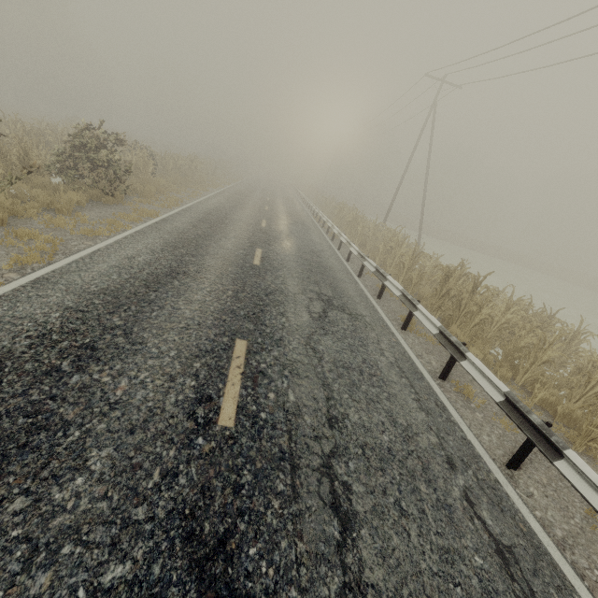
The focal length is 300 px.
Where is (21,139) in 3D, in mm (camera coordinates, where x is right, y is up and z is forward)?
(-10190, 5840, 10961)

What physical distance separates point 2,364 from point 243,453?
9.14 feet

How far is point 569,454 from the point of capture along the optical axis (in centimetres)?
342

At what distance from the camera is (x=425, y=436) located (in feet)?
13.6

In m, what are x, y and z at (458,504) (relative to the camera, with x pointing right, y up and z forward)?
(1.75, -2.26, 3.29)

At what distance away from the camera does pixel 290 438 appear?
3363 millimetres

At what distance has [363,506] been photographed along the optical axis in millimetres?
2891

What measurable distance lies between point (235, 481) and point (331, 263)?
9.41 meters

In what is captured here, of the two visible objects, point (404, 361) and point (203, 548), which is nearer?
point (203, 548)

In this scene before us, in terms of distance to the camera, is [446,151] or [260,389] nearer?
[260,389]

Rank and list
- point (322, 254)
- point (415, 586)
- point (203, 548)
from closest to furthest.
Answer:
point (203, 548) → point (415, 586) → point (322, 254)

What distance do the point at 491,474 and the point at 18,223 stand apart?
35.0 ft

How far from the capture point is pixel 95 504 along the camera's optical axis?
7.50 ft

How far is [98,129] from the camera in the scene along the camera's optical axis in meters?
10.7

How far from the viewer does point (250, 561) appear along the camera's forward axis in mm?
2234

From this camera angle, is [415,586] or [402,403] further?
[402,403]

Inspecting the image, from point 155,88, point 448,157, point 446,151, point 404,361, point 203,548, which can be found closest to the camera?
point 203,548

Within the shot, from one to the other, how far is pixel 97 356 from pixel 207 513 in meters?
2.39

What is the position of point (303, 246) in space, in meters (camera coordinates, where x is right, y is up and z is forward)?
(0.18, 2.24, 12.70)
